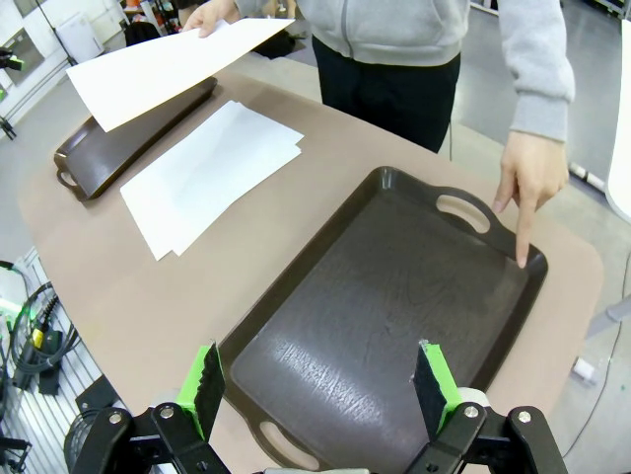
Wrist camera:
which one is more distant the spot at [599, 434] or the spot at [434, 14]
spot at [599, 434]
Is the spot at [595, 394] or is the spot at [338, 171] the farther one from the camera?
spot at [595, 394]
Is the spot at [542, 64] at a shallower depth than the spot at [222, 281]? (Y/N)
Y.
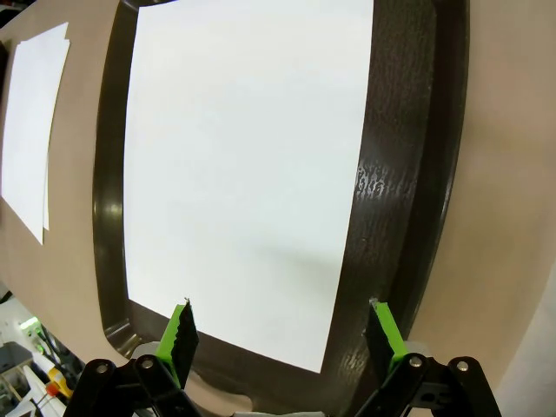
which one is more distant the spot at [80, 13] or the spot at [134, 23]
spot at [80, 13]
Is the spot at [270, 72] or is the spot at [144, 133] the farther one from the camera?
spot at [144, 133]
